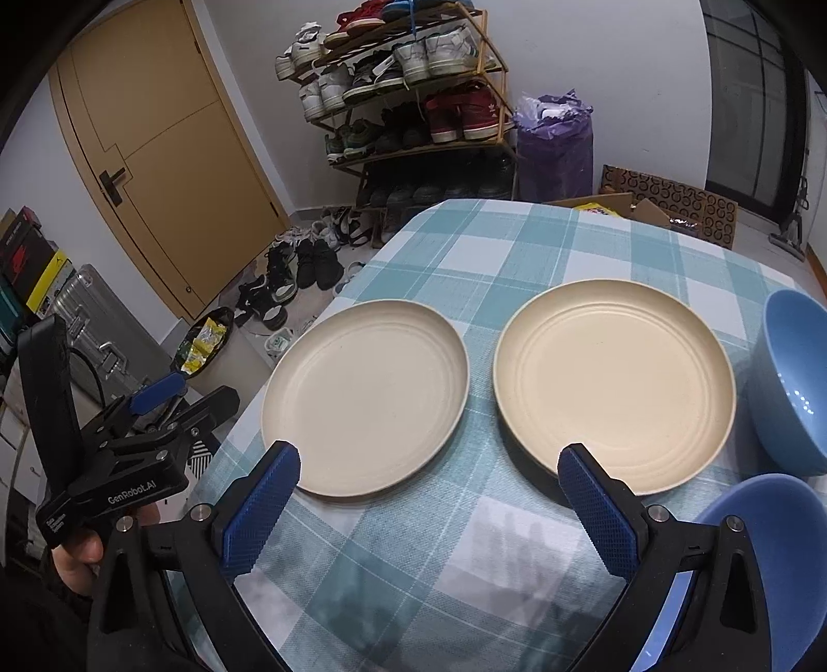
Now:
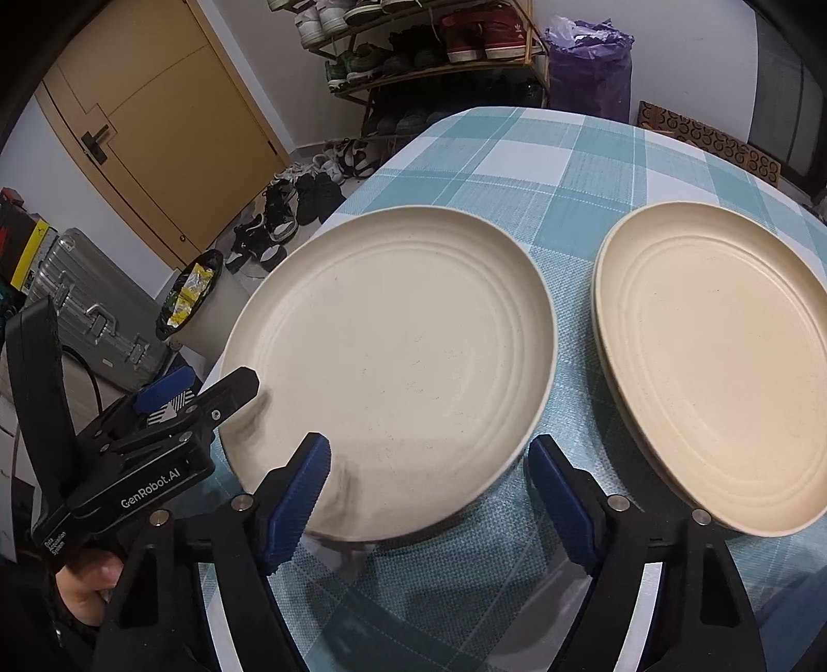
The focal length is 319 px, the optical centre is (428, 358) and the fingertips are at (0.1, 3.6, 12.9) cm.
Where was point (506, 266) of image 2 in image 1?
[449, 340]
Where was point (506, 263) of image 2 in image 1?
[449, 338]
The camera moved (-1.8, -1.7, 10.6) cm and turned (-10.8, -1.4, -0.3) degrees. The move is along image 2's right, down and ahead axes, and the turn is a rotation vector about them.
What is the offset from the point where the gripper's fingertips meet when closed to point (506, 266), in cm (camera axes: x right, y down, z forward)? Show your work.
In image 1: (449, 340)
Lens distortion: too large to triangulate
Estimated depth ≈ 16.0 cm
Right of the camera ≈ 4.1 cm
Down from the camera ≈ -4.8 cm
Offset = (right, down, depth) - fingertips = (4.1, -4.8, 16.0) - (0.1, 3.6, 12.9) = (4.0, -8.4, 3.1) cm
Would closing now pinch that exact spot? no
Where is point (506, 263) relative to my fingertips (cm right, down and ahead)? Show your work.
In image 1: (449, 338)
Lens distortion: too large to triangulate
Estimated depth ≈ 16.0 cm
Right of the camera ≈ 4.2 cm
Down from the camera ≈ -5.0 cm
Offset = (right, down, depth) - fingertips = (4.2, -5.0, 16.0) - (0.1, 3.6, 12.9) = (4.1, -8.6, 3.1) cm
Would closing now pinch that exact spot? no
